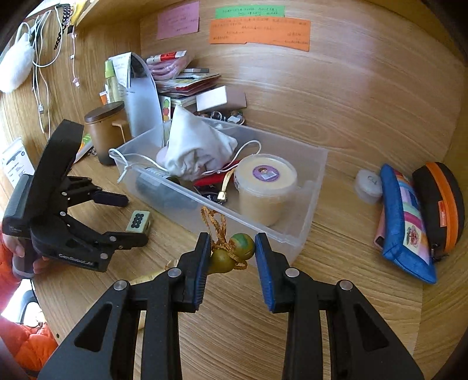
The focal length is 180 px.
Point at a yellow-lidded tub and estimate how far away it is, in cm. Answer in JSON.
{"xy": [264, 175], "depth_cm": 18.6}
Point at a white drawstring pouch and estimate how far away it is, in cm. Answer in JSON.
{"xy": [192, 149], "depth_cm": 21.2}
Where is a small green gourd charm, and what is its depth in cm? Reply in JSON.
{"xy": [241, 245], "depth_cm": 10.6}
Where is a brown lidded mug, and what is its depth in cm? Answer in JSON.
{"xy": [106, 131], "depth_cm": 26.0}
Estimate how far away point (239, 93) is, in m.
0.314
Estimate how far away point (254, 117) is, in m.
0.350
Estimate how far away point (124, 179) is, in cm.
23.5
